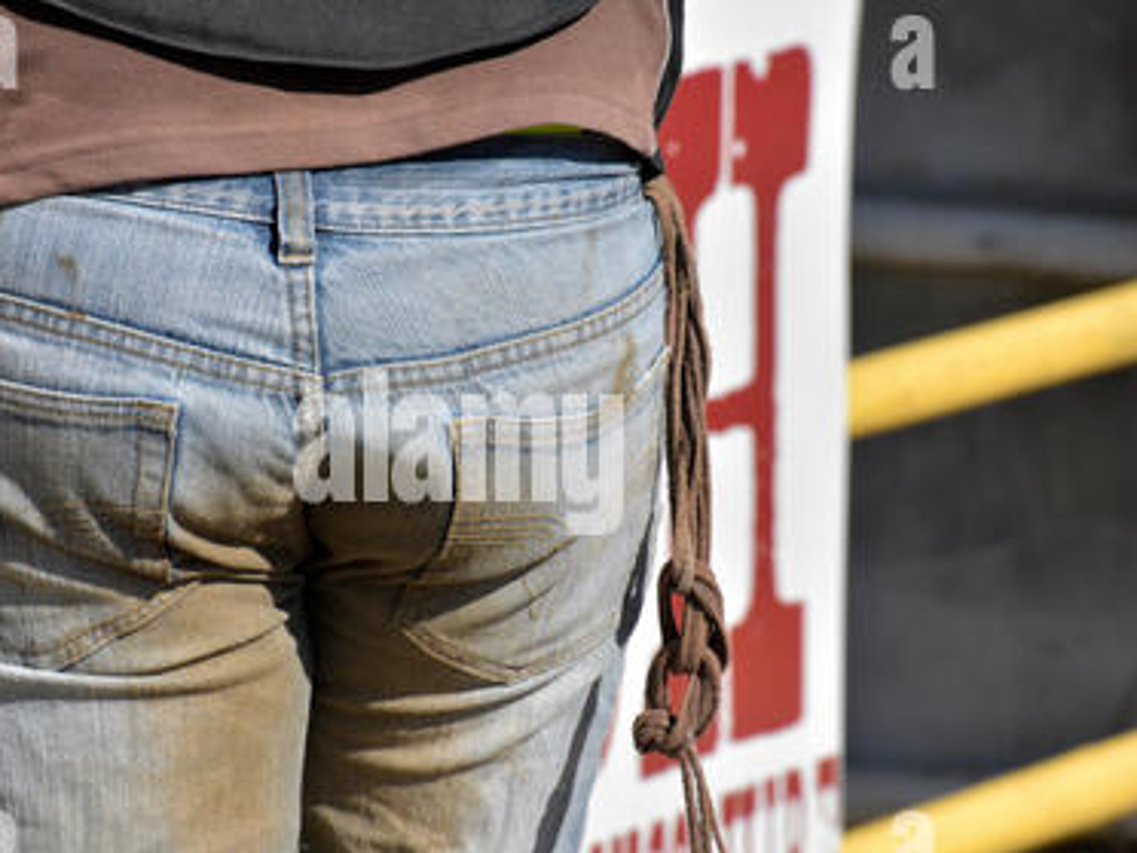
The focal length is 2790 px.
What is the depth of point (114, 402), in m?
1.181
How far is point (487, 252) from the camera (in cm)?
121.7
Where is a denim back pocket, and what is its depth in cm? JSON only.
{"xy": [13, 505], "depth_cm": 121.0}
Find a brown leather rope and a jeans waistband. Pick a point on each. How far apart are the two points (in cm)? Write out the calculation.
Brown leather rope: pixel (689, 570), depth ≈ 141.2 cm
Jeans waistband: pixel (420, 191), depth ≈ 120.6 cm
Gap in the image plane ≈ 21.6 cm
Depth gap = 141.2 - 120.6 = 20.6 cm
Total distance = √(gap in the image plane² + depth gap²) = √(21.6² + 20.6²) = 29.8 cm
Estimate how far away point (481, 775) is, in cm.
134.6
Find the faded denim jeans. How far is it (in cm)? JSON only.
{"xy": [233, 536], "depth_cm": 123.1}
